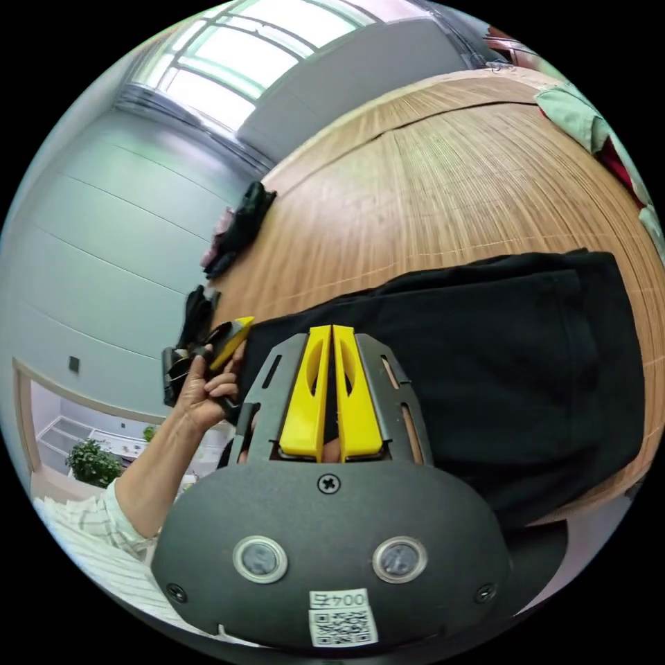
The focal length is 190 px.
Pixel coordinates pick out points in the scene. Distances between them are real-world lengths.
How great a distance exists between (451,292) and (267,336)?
15.08 inches

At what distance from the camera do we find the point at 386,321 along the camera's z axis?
0.24 meters

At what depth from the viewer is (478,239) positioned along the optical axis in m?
0.21

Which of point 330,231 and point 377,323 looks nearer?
point 377,323

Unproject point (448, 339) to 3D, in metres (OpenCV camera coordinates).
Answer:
(0.127, 0.001, 0.187)

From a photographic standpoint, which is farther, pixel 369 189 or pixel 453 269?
pixel 369 189

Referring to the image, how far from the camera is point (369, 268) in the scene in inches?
13.07

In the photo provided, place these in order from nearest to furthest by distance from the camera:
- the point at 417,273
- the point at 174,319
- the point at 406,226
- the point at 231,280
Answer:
the point at 417,273 < the point at 406,226 < the point at 231,280 < the point at 174,319

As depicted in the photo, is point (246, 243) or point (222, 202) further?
point (222, 202)

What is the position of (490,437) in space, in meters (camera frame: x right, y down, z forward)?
(0.144, 0.089, 0.126)

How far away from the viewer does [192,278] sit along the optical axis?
73.45 inches

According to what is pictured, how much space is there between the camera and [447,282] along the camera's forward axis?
20.6 cm

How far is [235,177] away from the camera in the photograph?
2.12m

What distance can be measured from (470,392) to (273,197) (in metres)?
1.27

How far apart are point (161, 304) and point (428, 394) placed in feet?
7.99

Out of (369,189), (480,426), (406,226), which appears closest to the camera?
(480,426)

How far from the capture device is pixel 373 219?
0.37 meters

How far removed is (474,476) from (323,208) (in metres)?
0.69

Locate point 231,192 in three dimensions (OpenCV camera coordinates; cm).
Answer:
(-143.9, -213.3, 212.9)

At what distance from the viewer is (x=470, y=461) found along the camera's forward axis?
0.426ft

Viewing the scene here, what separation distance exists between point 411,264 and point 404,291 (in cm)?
6.9

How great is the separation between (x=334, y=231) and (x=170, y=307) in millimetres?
2158

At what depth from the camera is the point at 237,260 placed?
99.0cm
